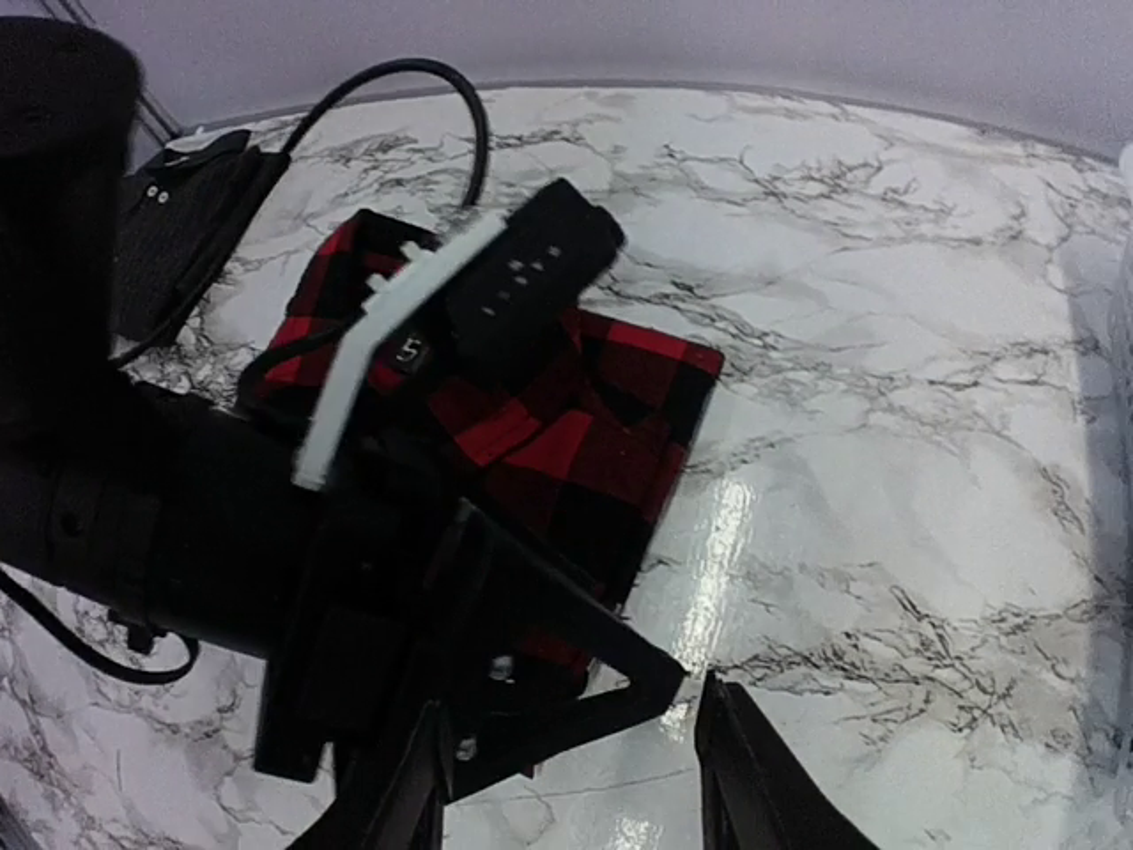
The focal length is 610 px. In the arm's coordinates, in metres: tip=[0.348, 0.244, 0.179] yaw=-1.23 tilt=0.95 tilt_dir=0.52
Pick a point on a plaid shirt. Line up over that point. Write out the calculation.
Plaid shirt: at (572, 441)
Going straight down, the gripper lands at: (605, 722)
Error right in the picture ≈ -0.025 m
Error up in the picture ≈ 0.119 m
Picture right, in the arm's axes = (cos(yaw), sin(yaw)) = (cos(-1.23), sin(-1.23)) = (0.334, -0.942)
Picture up, in the arm's axes = (-sin(yaw), cos(yaw)) = (0.942, 0.334)
Move = error right × picture right + error up × picture up = -0.025 × (0.334, -0.942) + 0.119 × (0.942, 0.334) = (0.104, 0.063) m
Target = tip + move = (0.348, 0.244) + (0.104, 0.063) = (0.452, 0.307) m
Length of the move = √(0.104² + 0.063²) = 0.122 m
Already lined up (within 0.02 m)? 0.122 ≥ 0.02, so no
